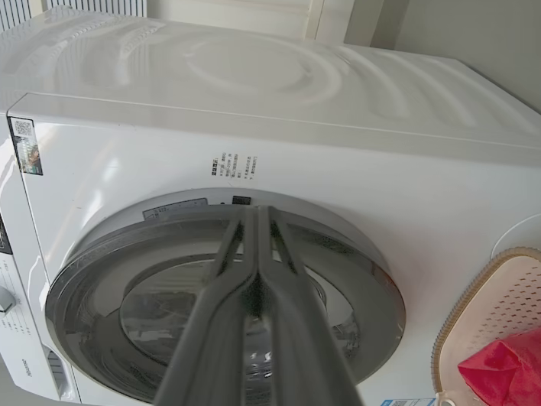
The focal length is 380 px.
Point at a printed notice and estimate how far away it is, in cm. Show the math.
Position in the image: (234, 165)
Endpoints: (211, 163), (256, 168)
Apparent size = √((256 - 211)² + (168 - 163)²) = 45 px
Real size ≈ 4.6 cm
Depth = focal length × real size / apparent size = 380 × 4.6 / 45 = 38.8 cm
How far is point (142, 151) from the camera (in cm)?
37.6
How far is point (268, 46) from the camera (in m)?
0.628
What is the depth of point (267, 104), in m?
0.433
